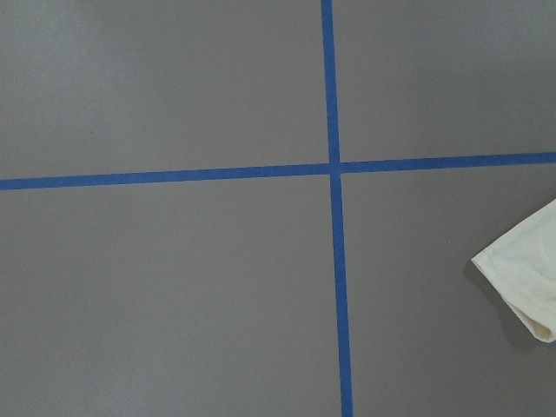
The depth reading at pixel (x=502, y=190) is 35.8 cm.
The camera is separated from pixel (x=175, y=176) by 37.3 cm.
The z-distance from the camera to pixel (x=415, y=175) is 36.2 cm.
